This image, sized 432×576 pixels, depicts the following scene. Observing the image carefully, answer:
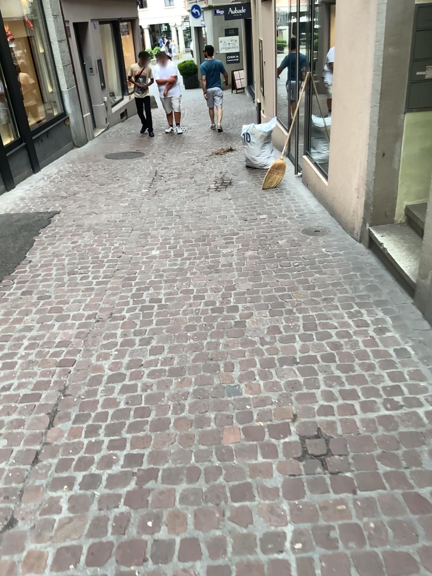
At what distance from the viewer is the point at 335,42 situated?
165 inches

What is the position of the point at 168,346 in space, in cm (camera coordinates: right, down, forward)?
(-28, 39, 290)

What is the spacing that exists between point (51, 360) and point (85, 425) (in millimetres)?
692

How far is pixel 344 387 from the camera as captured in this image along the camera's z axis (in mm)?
2400

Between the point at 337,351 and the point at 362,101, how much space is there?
200 cm

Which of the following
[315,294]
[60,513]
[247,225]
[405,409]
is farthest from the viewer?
[247,225]

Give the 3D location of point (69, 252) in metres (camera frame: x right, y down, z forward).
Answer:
(-1.36, -0.28, 4.48)

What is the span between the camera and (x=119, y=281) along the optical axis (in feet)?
12.5

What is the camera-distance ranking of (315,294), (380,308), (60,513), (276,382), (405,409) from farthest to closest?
(315,294) > (380,308) > (276,382) > (405,409) > (60,513)

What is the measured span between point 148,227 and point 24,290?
5.09 ft

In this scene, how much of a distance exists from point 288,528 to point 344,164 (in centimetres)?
333

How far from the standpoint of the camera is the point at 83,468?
2.08m

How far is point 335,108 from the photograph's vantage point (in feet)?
14.4

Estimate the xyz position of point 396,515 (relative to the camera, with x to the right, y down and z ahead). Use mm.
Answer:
(657, 847, 1733)

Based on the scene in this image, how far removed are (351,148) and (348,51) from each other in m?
0.76

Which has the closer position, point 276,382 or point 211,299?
point 276,382

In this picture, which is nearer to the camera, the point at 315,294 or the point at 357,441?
the point at 357,441

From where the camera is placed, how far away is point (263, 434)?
7.07 ft

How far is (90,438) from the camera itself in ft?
7.33

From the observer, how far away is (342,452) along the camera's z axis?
6.64 ft

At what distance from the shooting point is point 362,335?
2.81m

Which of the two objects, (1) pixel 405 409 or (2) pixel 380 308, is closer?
(1) pixel 405 409

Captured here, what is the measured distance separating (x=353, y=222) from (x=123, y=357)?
238 cm
